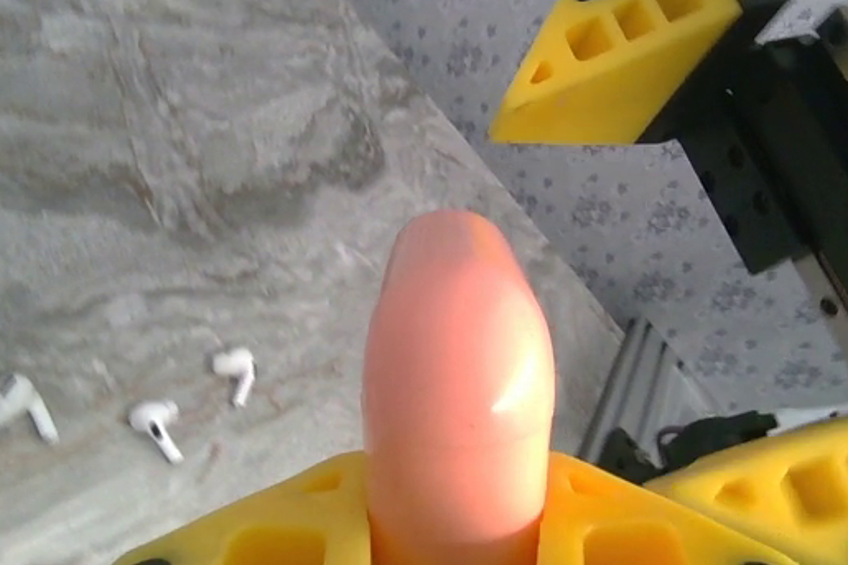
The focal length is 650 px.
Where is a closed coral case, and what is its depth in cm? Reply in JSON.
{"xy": [455, 368], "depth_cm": 6.3}
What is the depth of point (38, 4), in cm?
41.4
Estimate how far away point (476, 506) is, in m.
0.064
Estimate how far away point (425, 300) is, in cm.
6.7
